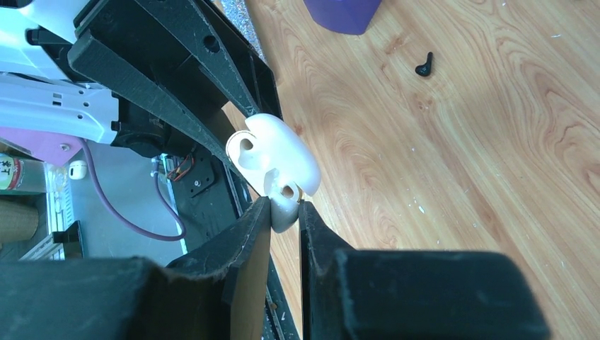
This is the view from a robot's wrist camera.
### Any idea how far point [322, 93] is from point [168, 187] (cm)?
around 34.0 cm

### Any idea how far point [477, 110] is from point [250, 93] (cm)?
around 26.8 cm

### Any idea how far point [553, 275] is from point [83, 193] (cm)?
around 86.8 cm

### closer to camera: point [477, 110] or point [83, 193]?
point [477, 110]

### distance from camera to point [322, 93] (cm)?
around 43.2 cm

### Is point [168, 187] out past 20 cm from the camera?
yes

